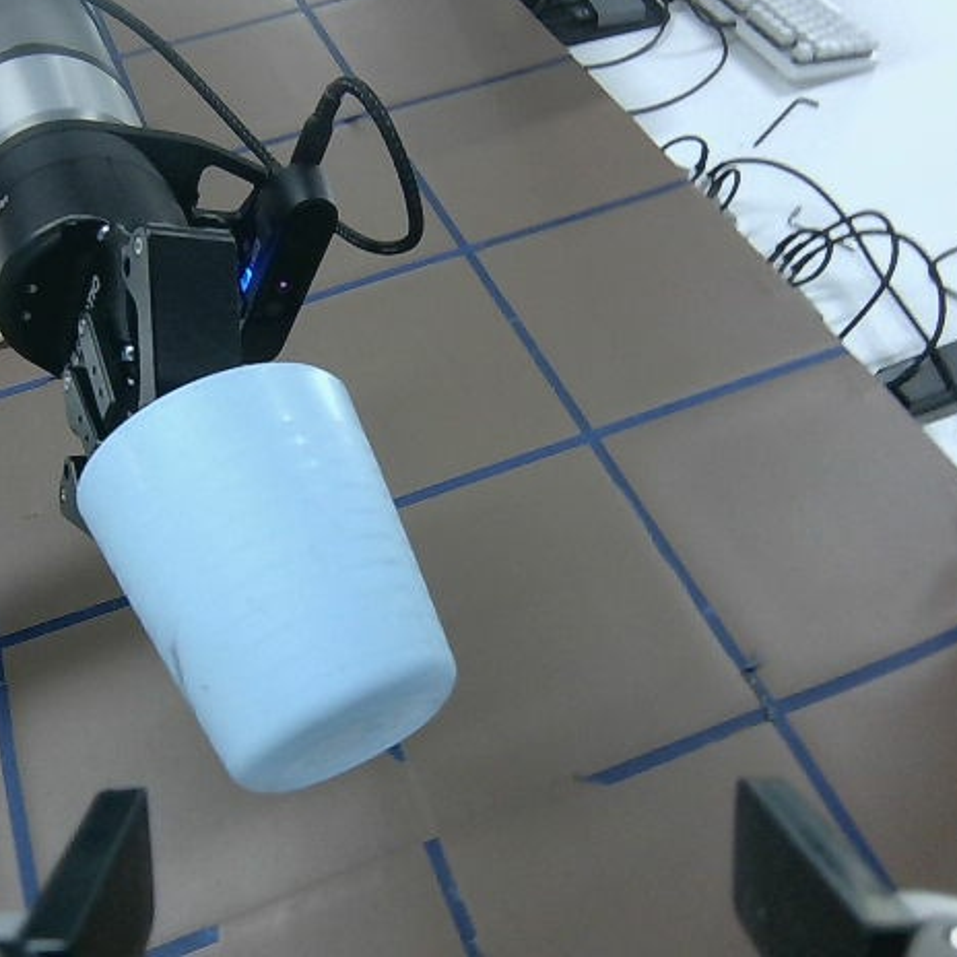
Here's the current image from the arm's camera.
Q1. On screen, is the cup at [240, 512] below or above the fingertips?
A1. above

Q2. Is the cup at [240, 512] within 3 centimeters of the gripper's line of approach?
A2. no

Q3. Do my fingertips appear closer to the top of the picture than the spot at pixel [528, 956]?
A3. yes

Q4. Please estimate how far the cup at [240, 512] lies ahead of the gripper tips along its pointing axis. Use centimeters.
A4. 5.8

